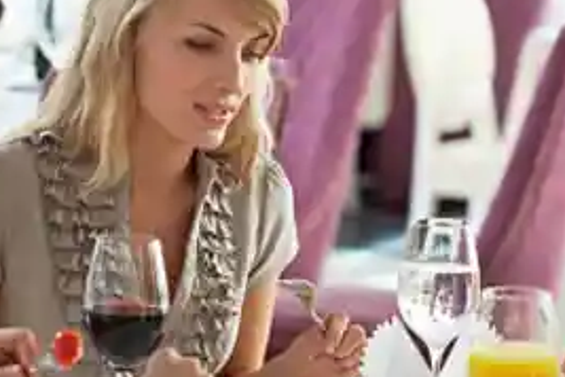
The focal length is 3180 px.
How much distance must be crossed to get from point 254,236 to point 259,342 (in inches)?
5.3

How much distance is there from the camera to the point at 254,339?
3.77 meters

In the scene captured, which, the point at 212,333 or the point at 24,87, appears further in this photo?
the point at 24,87

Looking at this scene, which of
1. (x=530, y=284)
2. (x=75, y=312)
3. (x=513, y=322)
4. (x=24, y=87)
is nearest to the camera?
(x=513, y=322)

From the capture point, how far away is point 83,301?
3.24 meters

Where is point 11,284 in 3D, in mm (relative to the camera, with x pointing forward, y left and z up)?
(3566, 303, -108)

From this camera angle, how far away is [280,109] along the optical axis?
18.1ft

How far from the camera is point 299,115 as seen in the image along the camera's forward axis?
20.0ft

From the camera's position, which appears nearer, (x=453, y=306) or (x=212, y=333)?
(x=453, y=306)

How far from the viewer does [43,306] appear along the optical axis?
11.7 feet

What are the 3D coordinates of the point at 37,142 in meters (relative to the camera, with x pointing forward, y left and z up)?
(3.60, 0.28, 0.05)

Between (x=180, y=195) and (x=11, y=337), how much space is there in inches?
25.4

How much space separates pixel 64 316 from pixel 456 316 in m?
0.69

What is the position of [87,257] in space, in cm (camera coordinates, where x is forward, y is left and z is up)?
(357, 22, -8)

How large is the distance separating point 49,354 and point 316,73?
263cm

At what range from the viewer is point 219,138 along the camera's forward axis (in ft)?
11.7

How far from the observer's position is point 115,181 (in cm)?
357

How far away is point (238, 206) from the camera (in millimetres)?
3719

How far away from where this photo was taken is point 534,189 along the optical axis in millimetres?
4978

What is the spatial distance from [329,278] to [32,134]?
480 centimetres

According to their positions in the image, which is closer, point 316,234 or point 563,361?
point 563,361

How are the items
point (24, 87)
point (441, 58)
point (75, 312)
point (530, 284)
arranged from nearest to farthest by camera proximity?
1. point (75, 312)
2. point (530, 284)
3. point (24, 87)
4. point (441, 58)

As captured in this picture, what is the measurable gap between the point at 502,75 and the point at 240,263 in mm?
6497
